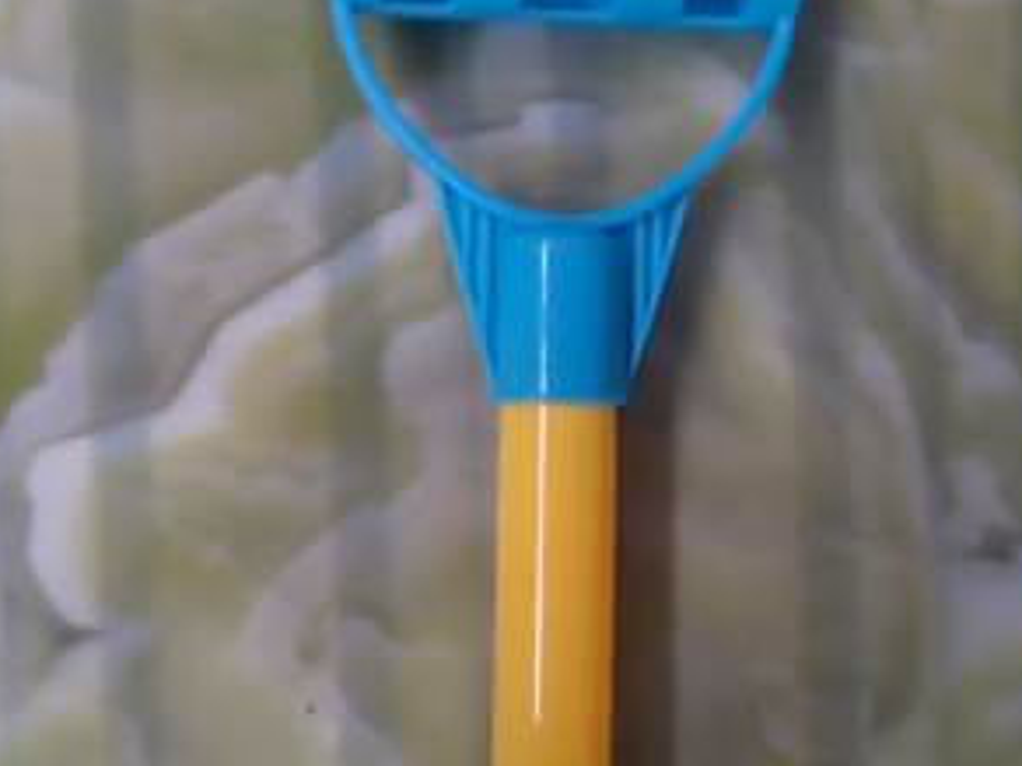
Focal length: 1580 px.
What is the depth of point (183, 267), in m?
0.27
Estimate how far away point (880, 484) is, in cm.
27.3
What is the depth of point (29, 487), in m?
0.27
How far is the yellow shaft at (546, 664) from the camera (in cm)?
22.6
